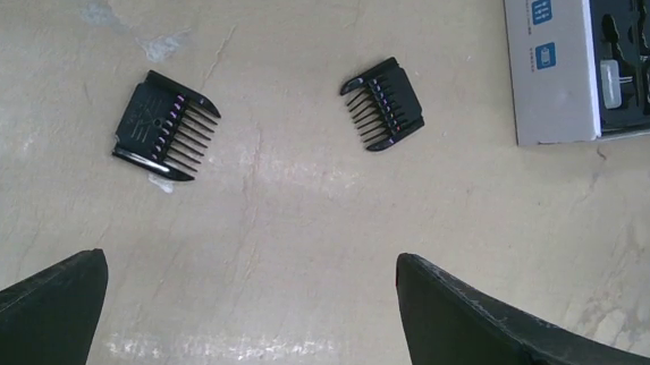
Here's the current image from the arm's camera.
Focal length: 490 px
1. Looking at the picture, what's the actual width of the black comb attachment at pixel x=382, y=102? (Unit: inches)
About 1.7 inches across.
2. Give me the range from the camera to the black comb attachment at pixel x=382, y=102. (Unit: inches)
I'd say 12.0 inches.
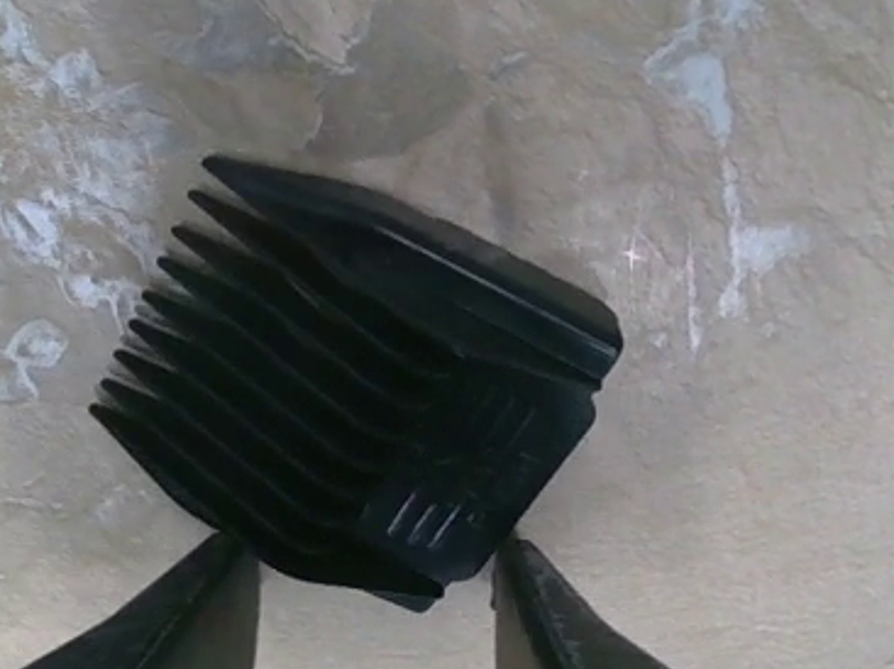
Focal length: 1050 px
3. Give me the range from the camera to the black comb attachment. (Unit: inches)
I'd say 4.9 inches.
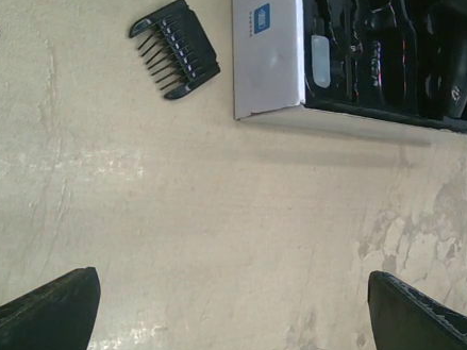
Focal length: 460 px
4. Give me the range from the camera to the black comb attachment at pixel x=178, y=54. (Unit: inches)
I'd say 10.6 inches.
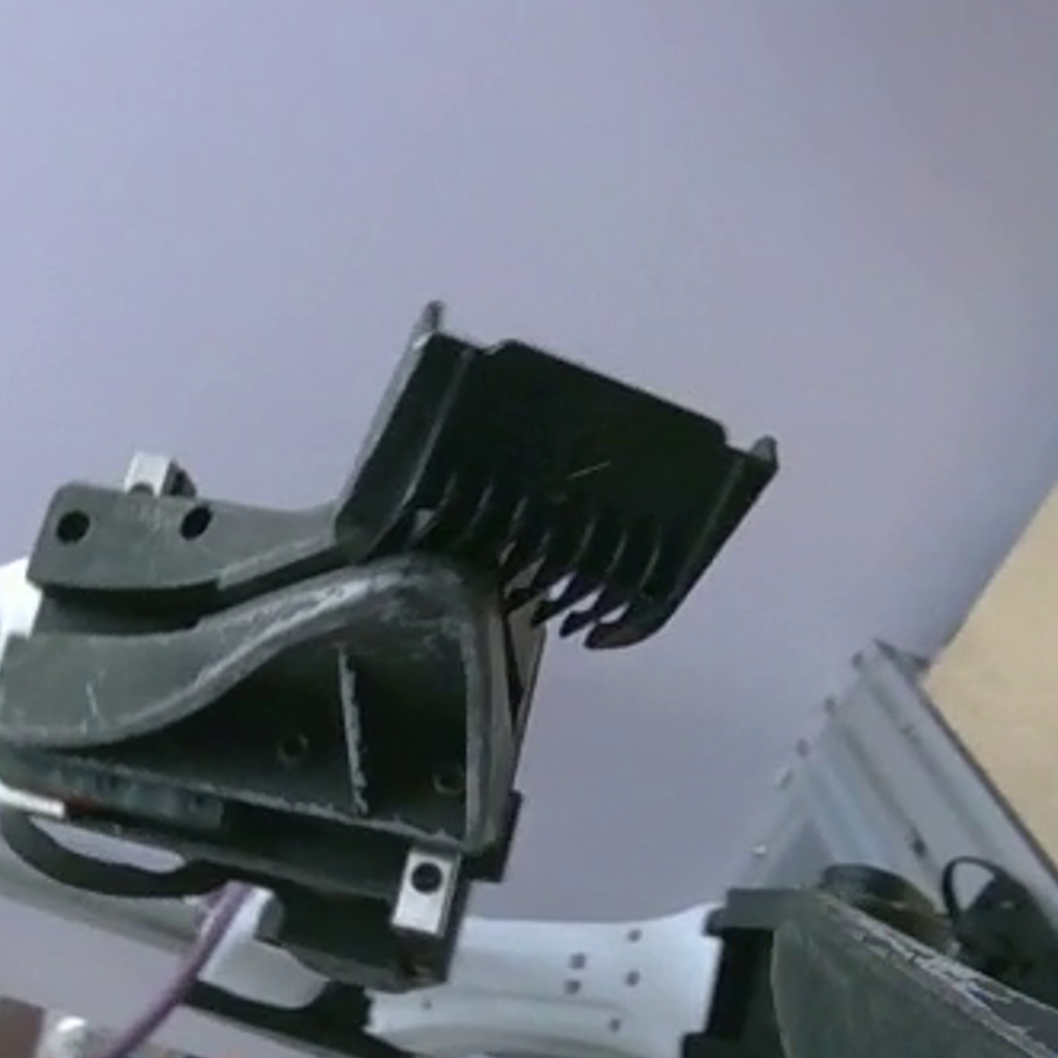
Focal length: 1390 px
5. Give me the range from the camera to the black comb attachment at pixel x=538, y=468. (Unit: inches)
I'd say 6.9 inches.
